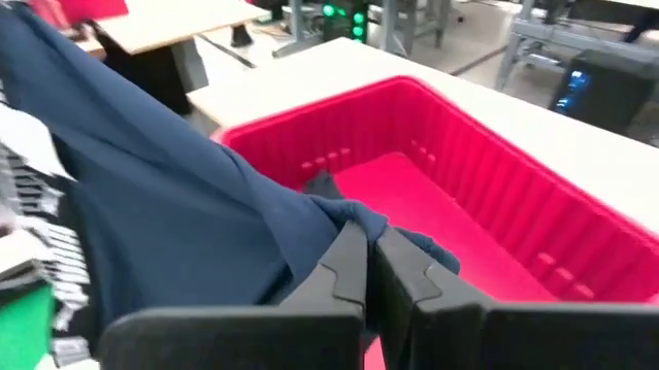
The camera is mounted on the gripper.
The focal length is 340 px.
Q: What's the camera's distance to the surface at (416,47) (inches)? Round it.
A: The depth is 138 in.
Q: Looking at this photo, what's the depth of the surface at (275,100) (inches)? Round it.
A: 43 in or so.
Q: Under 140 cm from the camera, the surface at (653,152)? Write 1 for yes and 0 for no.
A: 1
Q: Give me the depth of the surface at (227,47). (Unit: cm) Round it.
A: Maybe 339 cm.
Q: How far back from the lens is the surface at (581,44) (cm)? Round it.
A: I'd say 232 cm.
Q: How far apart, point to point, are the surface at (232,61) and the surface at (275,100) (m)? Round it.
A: It's about 2.35 m.
